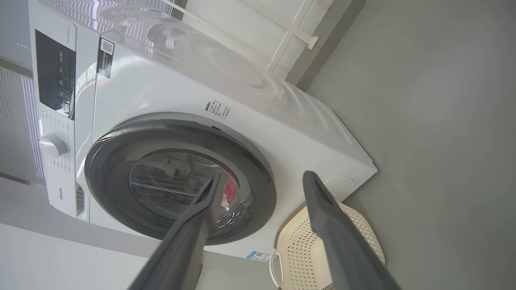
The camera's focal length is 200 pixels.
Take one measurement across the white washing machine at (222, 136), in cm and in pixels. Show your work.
Physical size ~ 81.0 cm
Opposite edges: (36, 95), (376, 170)
Size in the image = sqrt((376 - 36)**2 + (170 - 95)**2) = 348 px
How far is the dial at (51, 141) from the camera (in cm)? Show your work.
Physical size ~ 5.3 cm
Opposite edges: (48, 134), (57, 156)
Size in the image = sqrt((57 - 48)**2 + (156 - 134)**2) = 24 px
Depth = focal length * physical size / size in the image = 200 * 5.3 / 24 = 44.2 cm
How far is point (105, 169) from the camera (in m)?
0.455
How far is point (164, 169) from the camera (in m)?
0.547
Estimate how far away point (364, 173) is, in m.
0.538
